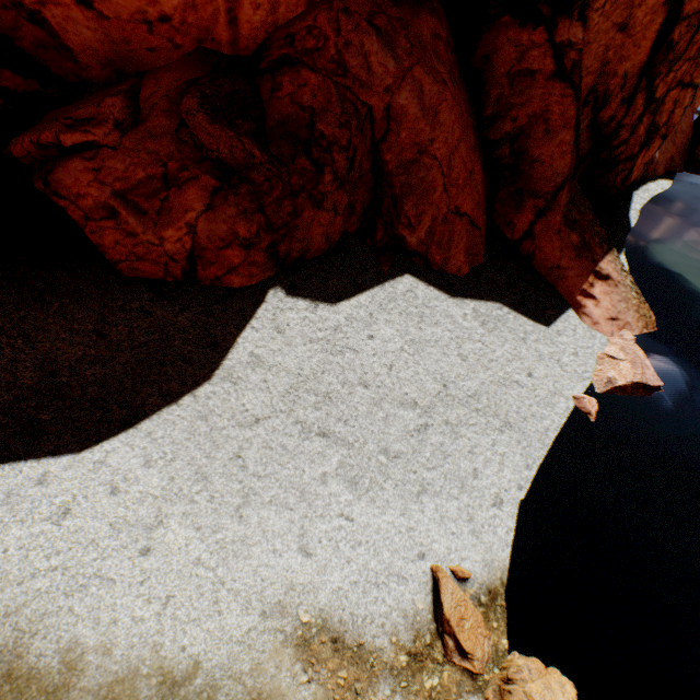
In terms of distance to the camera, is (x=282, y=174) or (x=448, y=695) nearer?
(x=448, y=695)

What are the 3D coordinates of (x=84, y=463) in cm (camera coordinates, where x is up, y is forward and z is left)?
(-204, 631, 478)

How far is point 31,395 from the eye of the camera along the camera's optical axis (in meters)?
6.74

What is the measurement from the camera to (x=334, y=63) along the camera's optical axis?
8930 mm

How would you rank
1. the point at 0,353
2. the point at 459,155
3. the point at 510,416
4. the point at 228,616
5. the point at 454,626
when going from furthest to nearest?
the point at 459,155, the point at 510,416, the point at 0,353, the point at 454,626, the point at 228,616

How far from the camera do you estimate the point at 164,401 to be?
23.3ft

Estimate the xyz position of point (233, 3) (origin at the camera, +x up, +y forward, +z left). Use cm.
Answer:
(847, 856, 285)

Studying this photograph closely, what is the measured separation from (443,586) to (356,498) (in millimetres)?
2215

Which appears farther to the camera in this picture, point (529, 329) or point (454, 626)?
point (529, 329)

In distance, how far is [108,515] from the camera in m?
5.91

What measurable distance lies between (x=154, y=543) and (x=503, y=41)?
54.0 ft

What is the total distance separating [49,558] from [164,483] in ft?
5.85

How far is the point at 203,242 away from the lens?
7805 mm

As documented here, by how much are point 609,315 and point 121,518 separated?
15200 mm

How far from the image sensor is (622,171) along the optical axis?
17906 mm

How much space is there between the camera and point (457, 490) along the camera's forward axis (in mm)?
7832

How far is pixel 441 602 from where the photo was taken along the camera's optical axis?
20.9 ft

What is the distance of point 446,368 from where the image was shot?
9117 millimetres

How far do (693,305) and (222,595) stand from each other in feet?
63.1

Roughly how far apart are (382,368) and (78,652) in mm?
6933

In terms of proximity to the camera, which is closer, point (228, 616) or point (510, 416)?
point (228, 616)

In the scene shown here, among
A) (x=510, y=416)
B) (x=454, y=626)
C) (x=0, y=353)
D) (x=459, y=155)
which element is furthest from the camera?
(x=459, y=155)

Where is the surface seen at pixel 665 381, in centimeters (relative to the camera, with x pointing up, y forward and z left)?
(-102, 1141, -1029)
